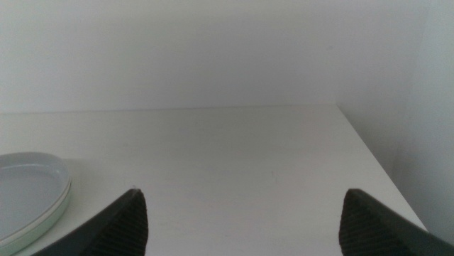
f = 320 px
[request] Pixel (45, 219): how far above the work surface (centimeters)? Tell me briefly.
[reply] Measured up from the work surface, pixel (45, 219) is at 1.7 cm.
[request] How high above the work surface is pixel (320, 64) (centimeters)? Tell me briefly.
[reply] Pixel (320, 64) is 8.4 cm above the work surface.
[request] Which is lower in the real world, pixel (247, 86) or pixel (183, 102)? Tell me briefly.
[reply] Of pixel (247, 86) and pixel (183, 102), pixel (183, 102) is lower.
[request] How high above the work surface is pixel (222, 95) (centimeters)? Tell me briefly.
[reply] Relative to the work surface, the height of pixel (222, 95) is 2.9 cm.
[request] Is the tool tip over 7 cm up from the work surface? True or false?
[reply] True.
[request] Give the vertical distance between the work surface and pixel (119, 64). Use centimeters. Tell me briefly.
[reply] Relative to the work surface, the height of pixel (119, 64) is 9.5 cm.
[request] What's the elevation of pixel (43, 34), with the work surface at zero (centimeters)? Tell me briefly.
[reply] Pixel (43, 34) is 15.4 cm above the work surface.
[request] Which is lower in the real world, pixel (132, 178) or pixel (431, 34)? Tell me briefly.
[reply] The one that's lower is pixel (132, 178).
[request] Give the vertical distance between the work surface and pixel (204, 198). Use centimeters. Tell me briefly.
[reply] Pixel (204, 198) is 0.0 cm above the work surface.
